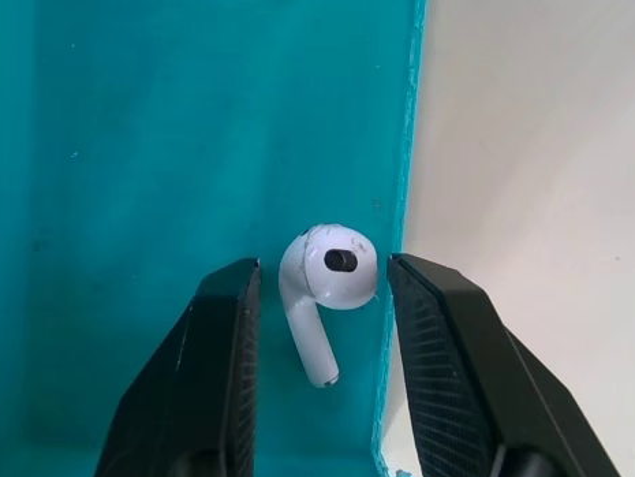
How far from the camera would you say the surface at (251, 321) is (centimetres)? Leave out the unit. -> 8.5
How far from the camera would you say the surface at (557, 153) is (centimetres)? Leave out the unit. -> 13.5
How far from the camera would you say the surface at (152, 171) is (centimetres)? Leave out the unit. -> 11.8
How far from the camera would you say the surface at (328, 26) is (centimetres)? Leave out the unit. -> 11.7
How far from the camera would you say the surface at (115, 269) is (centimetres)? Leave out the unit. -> 12.0
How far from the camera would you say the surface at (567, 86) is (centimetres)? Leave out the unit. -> 13.3
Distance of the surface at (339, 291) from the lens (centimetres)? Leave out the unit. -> 10.5
